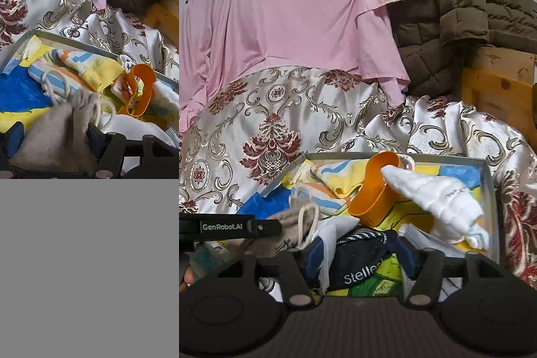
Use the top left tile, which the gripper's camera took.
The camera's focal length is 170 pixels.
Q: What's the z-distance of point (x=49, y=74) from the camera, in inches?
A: about 9.9 inches
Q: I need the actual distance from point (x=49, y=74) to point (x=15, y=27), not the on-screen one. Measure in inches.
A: about 5.7 inches
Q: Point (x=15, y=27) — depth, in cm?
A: about 30.7 centimetres
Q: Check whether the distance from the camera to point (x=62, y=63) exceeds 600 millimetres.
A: no
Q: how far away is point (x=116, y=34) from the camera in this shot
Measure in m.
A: about 0.446 metres
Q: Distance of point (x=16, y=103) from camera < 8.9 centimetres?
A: no
